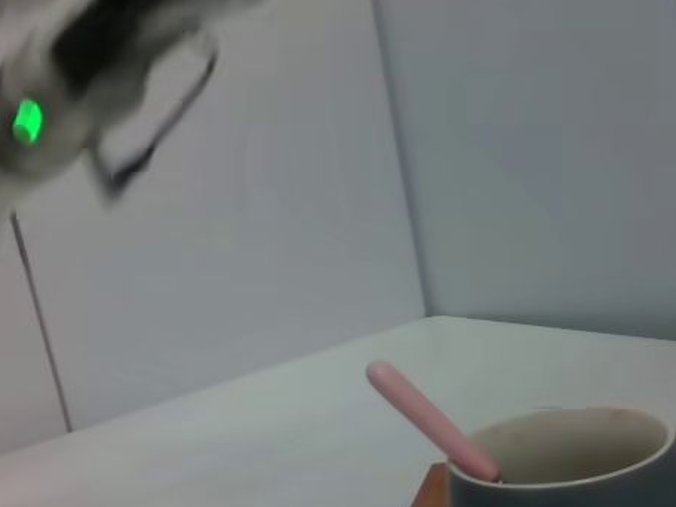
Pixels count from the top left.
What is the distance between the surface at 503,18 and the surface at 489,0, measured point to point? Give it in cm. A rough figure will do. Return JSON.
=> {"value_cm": 2}
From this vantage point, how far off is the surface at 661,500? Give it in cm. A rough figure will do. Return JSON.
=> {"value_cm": 28}
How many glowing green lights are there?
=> One
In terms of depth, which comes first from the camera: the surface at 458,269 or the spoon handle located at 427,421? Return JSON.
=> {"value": "spoon handle located at 427,421"}
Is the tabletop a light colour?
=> Yes, it's white
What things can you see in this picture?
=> Cup, pink-handled utensil, white table, pale wall panels, blurry robot part with green light
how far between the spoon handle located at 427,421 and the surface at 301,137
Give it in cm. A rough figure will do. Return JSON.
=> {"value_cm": 66}
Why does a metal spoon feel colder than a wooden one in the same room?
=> Metal conducts heat away from your hand faster than wood does.
